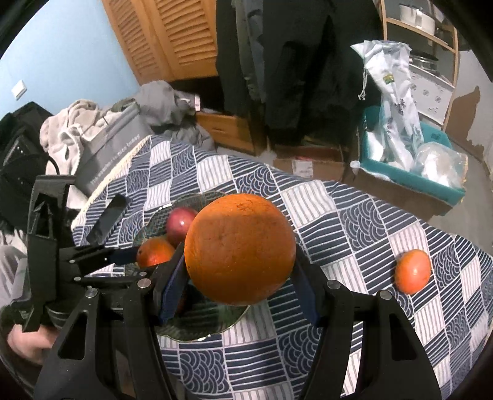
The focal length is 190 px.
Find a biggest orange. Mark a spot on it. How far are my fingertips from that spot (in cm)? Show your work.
Where the fingertips would meet: at (240, 251), depth ≈ 12.9 cm
Biggest orange: at (240, 243), depth ≈ 8.1 cm
Forward = object depth − fingertip depth = 8.1 − 12.9 = -4.8 cm
Right of the fingertips ≈ 0.0 cm
Down from the fingertips ≈ -1.7 cm
Total distance = √(forward² + right² + down²) = √((-4.8)² + 0.0² + (-1.7)²) = 5.1 cm
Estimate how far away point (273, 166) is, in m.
0.710
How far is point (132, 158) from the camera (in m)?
0.511
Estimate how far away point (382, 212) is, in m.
0.248
